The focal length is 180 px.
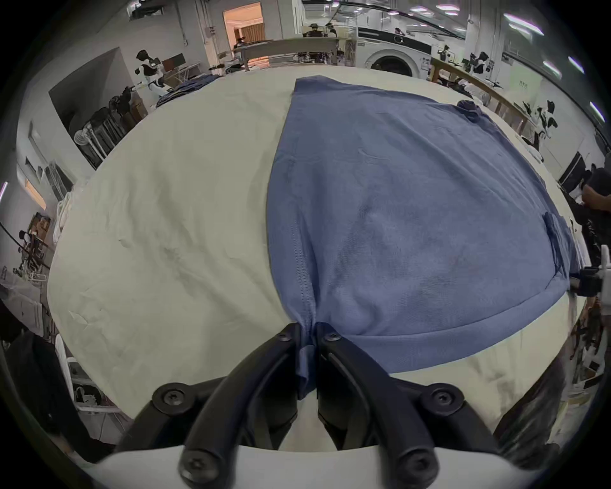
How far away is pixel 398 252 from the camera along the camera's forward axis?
0.559ft

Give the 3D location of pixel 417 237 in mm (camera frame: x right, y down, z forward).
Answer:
(124, -8, 177)

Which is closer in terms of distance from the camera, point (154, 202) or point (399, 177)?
point (154, 202)

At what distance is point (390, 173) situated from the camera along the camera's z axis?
0.640 feet

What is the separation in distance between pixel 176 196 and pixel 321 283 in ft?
0.582

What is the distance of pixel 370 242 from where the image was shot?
0.173 m

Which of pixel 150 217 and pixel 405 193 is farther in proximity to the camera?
pixel 405 193

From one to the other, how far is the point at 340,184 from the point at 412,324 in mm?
167

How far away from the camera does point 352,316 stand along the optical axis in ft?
0.507

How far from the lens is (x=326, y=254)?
0.543 feet

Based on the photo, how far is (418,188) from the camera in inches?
7.46

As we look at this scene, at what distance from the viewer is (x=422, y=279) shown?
0.533 ft

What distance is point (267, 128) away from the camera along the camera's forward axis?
0.207 m

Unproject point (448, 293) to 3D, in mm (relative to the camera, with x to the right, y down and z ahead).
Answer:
(159, 55, 158)

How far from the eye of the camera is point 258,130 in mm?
207

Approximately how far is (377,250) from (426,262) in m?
0.060

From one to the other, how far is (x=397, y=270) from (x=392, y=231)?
40mm

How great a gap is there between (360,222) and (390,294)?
0.257ft

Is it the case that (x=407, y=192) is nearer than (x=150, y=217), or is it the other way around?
(x=150, y=217)

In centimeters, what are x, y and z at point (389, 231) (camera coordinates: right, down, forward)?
(8.6, -1.4, 17.4)

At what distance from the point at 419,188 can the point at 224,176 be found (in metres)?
0.227
